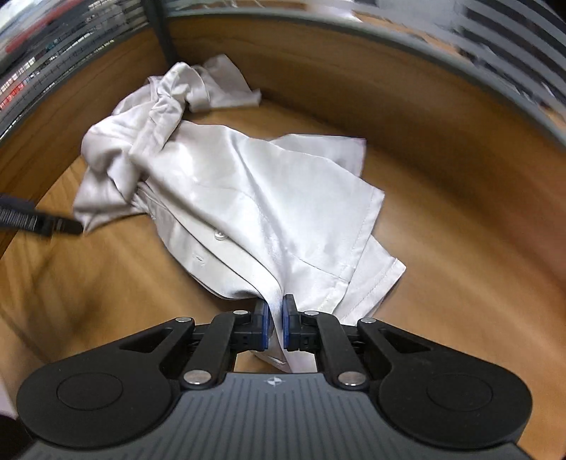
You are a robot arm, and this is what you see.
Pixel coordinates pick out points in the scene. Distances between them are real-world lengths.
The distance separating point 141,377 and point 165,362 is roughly 10 millimeters.
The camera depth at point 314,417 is 44 millimeters.
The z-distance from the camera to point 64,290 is 197 millimeters.
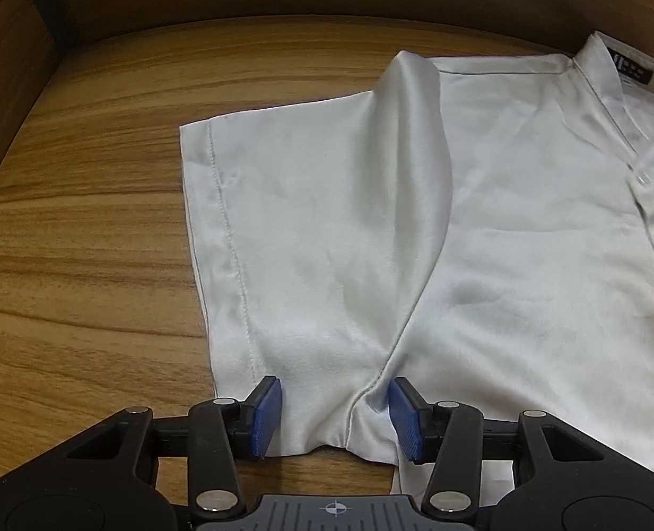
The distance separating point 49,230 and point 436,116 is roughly 249 millimeters.
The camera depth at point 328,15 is 282 millimeters.
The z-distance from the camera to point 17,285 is 193 millimeters.
